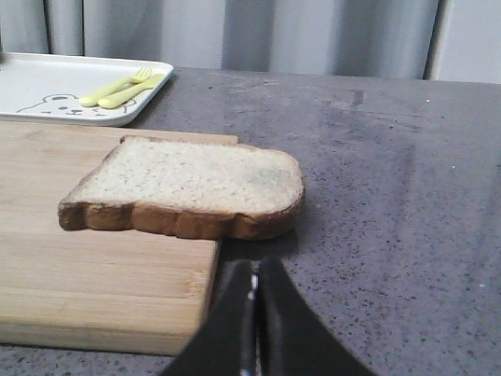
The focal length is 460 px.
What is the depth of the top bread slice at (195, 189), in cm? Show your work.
Real span ~ 13.8 cm
Endpoints: (81, 181), (303, 197)
Span in the image = sqrt((303 - 81)**2 + (197 - 181)**2) = 223 px
Distance = focal length * real span / span in the image = 460 * 13.8 / 223 = 28.5 cm
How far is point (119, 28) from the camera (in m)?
0.744
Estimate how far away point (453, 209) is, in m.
0.344
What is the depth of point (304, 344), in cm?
7.5
